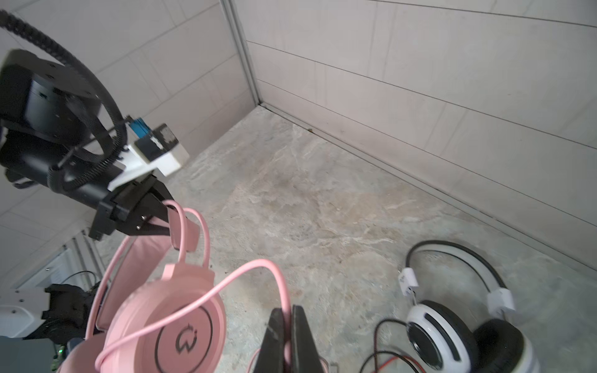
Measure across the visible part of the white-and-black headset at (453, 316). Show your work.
Real span ~ 18.6 cm
Endpoints: (407, 335), (511, 294)
Span in pixels = sqrt((511 - 407)**2 + (335 - 294)**2) = 112 px
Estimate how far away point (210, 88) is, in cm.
73.2
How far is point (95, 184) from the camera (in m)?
0.249
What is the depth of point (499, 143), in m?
0.391
